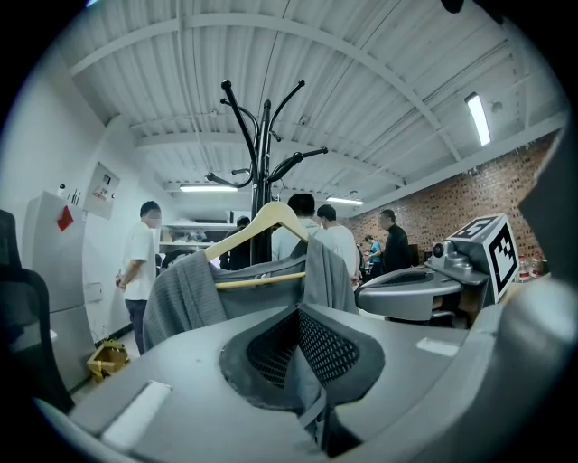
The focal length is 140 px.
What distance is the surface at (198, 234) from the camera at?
292.8 cm
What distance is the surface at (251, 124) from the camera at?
151.5 cm
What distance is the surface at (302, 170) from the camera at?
262.2 cm
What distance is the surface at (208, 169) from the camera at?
228.5 cm
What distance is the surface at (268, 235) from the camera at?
31.2 cm
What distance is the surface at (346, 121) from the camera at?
146.0 cm
